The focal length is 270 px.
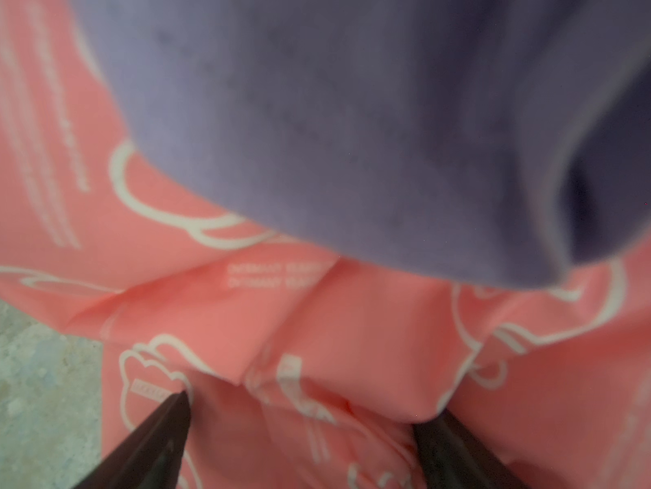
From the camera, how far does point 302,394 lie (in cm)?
6.8

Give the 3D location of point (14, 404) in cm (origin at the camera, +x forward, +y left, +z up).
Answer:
(10.6, 13.6, -6.5)

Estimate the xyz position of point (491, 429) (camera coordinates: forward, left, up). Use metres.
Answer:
(0.075, -0.043, -0.046)

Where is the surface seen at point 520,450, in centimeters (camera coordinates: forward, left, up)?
(7.2, -4.8, -4.8)

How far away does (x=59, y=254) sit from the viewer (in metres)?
0.049

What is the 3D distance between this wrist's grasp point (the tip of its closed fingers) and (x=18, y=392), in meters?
0.126

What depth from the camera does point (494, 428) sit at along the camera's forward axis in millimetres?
75

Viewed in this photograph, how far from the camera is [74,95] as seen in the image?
0.116 feet

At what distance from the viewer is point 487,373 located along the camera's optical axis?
75 mm

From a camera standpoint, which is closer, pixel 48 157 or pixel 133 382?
pixel 48 157

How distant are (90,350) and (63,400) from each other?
22mm

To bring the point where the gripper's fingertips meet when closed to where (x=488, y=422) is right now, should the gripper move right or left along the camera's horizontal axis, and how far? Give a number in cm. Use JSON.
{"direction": "right", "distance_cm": 5.2}

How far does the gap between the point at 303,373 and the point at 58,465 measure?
12.7 cm

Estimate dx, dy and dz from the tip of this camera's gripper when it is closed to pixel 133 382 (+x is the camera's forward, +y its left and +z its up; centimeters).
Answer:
(0.1, 6.2, 0.5)

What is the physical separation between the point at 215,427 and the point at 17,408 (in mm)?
100

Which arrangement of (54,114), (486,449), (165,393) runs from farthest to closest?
(165,393) → (486,449) → (54,114)

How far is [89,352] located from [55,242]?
0.297 ft

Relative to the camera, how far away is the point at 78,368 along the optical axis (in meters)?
0.107

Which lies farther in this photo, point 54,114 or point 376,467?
point 376,467

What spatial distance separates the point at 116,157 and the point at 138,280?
27 mm

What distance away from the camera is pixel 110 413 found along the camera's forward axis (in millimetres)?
95

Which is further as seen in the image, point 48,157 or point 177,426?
point 177,426

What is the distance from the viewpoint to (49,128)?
0.121 feet

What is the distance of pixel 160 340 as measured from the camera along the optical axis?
0.197 ft

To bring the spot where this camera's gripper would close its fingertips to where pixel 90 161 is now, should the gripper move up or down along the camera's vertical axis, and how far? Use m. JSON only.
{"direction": "up", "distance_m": 0.064}

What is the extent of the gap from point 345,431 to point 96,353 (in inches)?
4.32

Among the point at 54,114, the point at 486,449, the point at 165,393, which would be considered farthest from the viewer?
the point at 165,393
